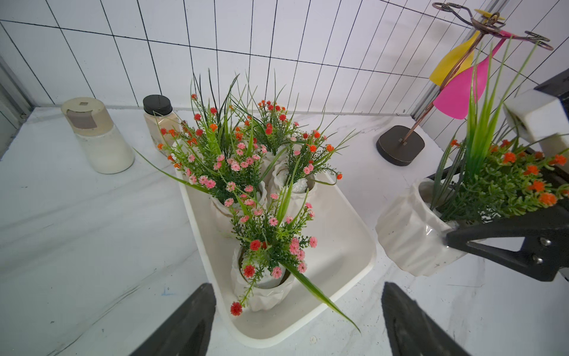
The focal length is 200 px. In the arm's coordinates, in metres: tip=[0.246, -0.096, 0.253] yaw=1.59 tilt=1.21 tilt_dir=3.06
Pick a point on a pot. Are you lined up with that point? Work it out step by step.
Pot: at (409, 234)
Going straight down, the gripper lands at: (255, 335)
Gap right in the image ≈ 0.152 m
Gap up in the image ≈ 0.080 m
Image right, in the arm's axes = (cos(yaw), sin(yaw)) = (cos(1.59), sin(1.59)) = (-0.019, 1.000)
Image up, in the arm's axes = (-sin(yaw), cos(yaw)) = (-1.000, -0.019)
Move = gap right × image right + gap up × image up = 0.152 × (-0.019, 1.000) + 0.080 × (-1.000, -0.019) = (-0.083, 0.150) m
Target = tip + move = (0.246, -0.096) + (-0.083, 0.150) = (0.163, 0.054) m
Length of the move = √((-0.083)² + 0.150²) = 0.171 m
Lined up (within 0.02 m)? 0.171 ≥ 0.02, so no
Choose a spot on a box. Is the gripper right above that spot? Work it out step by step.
Box: at (338, 240)
Going straight down, the gripper lands at: (255, 335)
Gap right in the image ≈ 0.152 m
Gap up in the image ≈ 0.151 m
Image right, in the arm's axes = (cos(yaw), sin(yaw)) = (cos(1.59), sin(1.59)) = (-0.019, 1.000)
Image up, in the arm's axes = (-sin(yaw), cos(yaw)) = (-1.000, -0.019)
Move = gap right × image right + gap up × image up = 0.152 × (-0.019, 1.000) + 0.151 × (-1.000, -0.019) = (-0.154, 0.149) m
Target = tip + move = (0.246, -0.096) + (-0.154, 0.149) = (0.092, 0.053) m
Length of the move = √((-0.154)² + 0.149²) = 0.214 m
Lined up (within 0.02 m)? 0.214 ≥ 0.02, so no
